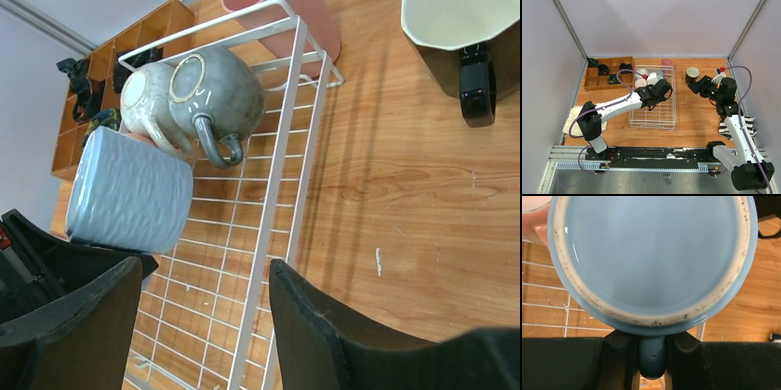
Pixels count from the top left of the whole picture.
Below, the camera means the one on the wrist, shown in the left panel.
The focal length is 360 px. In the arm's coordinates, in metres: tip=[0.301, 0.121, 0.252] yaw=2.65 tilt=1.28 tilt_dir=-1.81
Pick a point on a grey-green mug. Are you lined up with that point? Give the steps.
Grey-green mug: pixel (218, 92)
Spot straight below the gripper: (383, 308)
Gap right in the picture ≈ -0.092 m
Gap up in the picture ≈ 0.203 m
Picture right, in the arm's axes = (cos(yaw), sin(yaw)) = (cos(2.65), sin(2.65)) = (-0.882, 0.472)
Picture up, in the arm's axes = (-sin(yaw), cos(yaw)) = (-0.472, -0.882)
Move = gap right × picture right + gap up × picture up = -0.092 × (-0.882, 0.472) + 0.203 × (-0.472, -0.882) = (-0.015, -0.222) m
Target = tip + move = (0.301, 0.121) + (-0.015, -0.222) = (0.286, -0.101) m
Distance to move = √((-0.015)² + (-0.222)²) = 0.223 m
Lined up (within 0.02 m)? 0.223 ≥ 0.02, so no
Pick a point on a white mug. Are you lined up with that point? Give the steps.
White mug: pixel (148, 102)
Spot straight below the gripper: (383, 308)
Gap right in the picture ≈ -0.192 m
Gap up in the picture ≈ 0.235 m
Picture right, in the arm's axes = (cos(yaw), sin(yaw)) = (cos(2.65), sin(2.65)) = (-0.882, 0.472)
Picture up, in the arm's axes = (-sin(yaw), cos(yaw)) = (-0.472, -0.882)
Move = gap right × picture right + gap up × picture up = -0.192 × (-0.882, 0.472) + 0.235 × (-0.472, -0.882) = (0.058, -0.298) m
Target = tip + move = (0.301, 0.121) + (0.058, -0.298) = (0.359, -0.177) m
Distance to move = √(0.058² + (-0.298)²) = 0.304 m
Lined up (within 0.02 m)? 0.304 ≥ 0.02, so no
